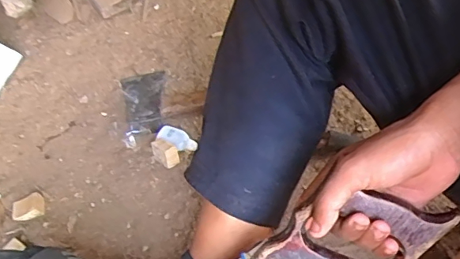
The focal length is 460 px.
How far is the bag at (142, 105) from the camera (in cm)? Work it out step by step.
Endpoints: (131, 76), (136, 147)
True span ≈ 11.3 cm
Apparent span = √((136 - 131)² + (147 - 76)²) = 71 px
Depth = focal length × true span / apparent span = 460 × 11.3 / 71 = 73.2 cm
